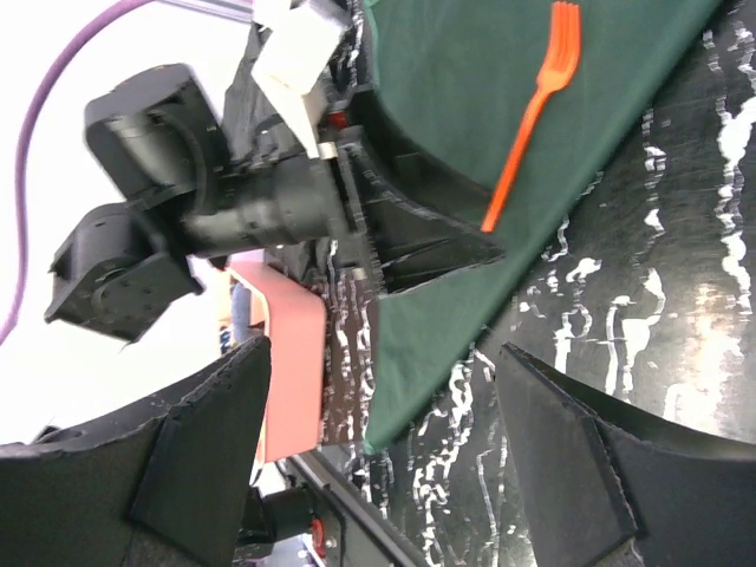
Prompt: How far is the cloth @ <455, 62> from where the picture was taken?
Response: about 371 mm

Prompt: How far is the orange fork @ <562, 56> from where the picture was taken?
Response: about 278 mm

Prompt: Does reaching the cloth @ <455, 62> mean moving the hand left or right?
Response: right

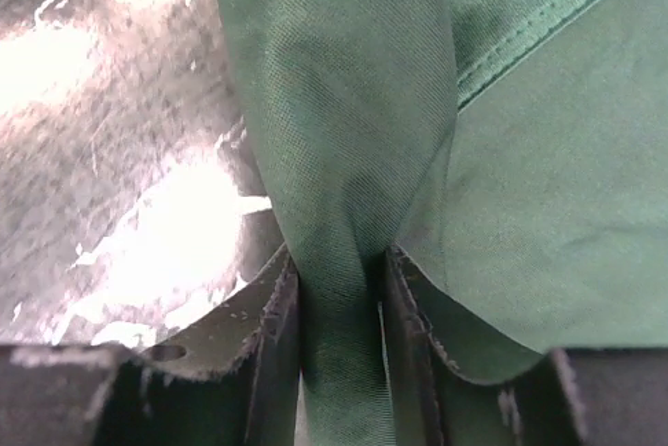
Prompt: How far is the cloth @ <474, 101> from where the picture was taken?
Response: about 146 mm

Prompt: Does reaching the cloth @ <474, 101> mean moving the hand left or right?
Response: right

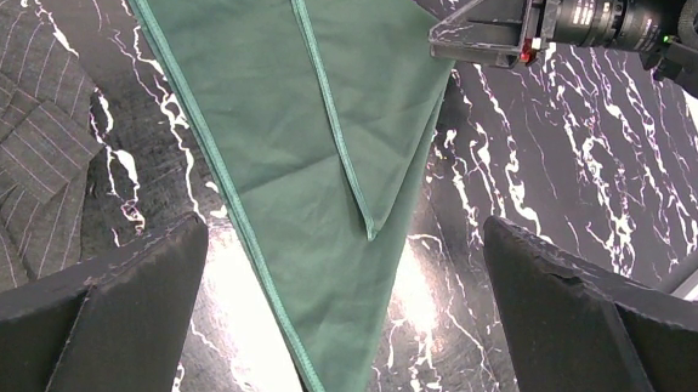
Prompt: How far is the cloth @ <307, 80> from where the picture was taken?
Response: about 427 mm

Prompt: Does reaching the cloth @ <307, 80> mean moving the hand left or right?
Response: left

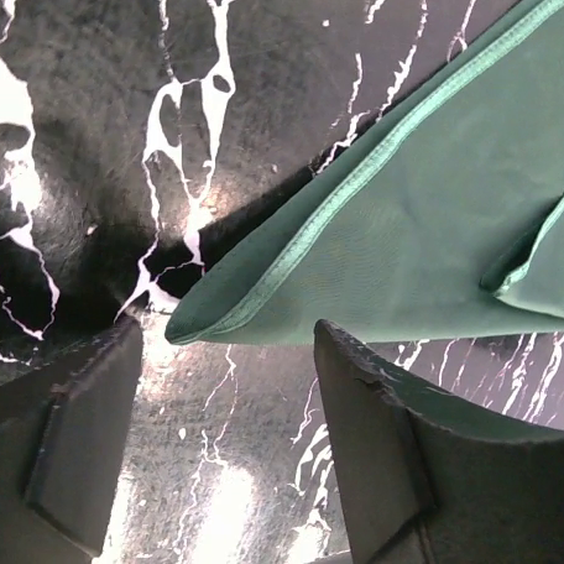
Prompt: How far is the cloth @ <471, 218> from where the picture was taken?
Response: about 232 mm

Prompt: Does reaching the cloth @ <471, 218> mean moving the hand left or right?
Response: right

